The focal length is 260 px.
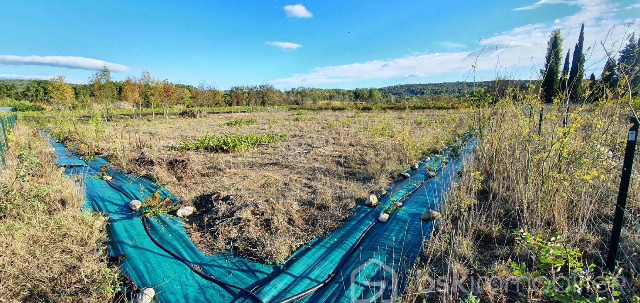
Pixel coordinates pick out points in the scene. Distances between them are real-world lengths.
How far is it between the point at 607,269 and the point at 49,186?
6051 mm

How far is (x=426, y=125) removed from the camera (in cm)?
1077

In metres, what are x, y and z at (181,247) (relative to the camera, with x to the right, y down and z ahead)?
(-1.49, 1.04, 2.78)

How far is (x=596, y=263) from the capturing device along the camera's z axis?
2.22m

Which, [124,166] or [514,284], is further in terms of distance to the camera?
[124,166]

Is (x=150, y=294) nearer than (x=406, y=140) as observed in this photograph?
Yes

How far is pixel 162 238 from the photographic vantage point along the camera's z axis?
2940 millimetres

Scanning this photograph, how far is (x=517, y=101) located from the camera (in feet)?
13.2

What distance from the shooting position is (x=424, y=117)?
53.6ft

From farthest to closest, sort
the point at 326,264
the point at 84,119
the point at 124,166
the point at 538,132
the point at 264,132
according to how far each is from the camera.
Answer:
the point at 84,119 > the point at 264,132 > the point at 124,166 > the point at 538,132 > the point at 326,264

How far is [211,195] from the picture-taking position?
12.9 feet

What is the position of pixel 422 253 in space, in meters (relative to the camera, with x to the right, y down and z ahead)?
(1.01, 1.02, 2.58)

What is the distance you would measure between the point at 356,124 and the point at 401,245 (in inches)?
449

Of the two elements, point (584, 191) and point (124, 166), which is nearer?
point (584, 191)

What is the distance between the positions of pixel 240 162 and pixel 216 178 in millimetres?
1141

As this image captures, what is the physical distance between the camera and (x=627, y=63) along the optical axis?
262cm

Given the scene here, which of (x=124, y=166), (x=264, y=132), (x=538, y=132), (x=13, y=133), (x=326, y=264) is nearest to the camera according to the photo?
(x=326, y=264)

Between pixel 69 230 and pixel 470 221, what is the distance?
4132 mm

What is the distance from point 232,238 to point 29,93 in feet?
156

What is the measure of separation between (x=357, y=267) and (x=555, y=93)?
4358 mm

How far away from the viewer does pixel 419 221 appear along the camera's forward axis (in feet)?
10.4

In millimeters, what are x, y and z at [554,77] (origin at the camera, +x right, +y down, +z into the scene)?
(4562, -1443, 5029)

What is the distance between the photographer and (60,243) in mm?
2528
